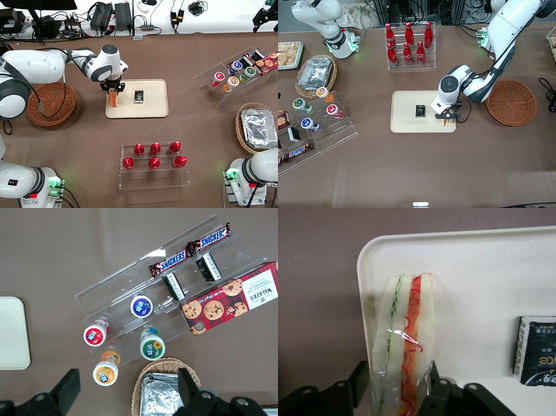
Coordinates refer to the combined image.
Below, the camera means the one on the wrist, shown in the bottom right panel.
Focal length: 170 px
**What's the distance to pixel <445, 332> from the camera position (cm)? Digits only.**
20.3

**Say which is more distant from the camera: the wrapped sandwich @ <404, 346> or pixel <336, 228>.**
pixel <336, 228>

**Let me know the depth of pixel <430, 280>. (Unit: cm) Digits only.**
18.1

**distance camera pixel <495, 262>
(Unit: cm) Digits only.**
17.9

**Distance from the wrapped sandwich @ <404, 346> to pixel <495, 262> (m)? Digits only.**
0.131

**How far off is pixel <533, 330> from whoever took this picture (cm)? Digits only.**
17.6

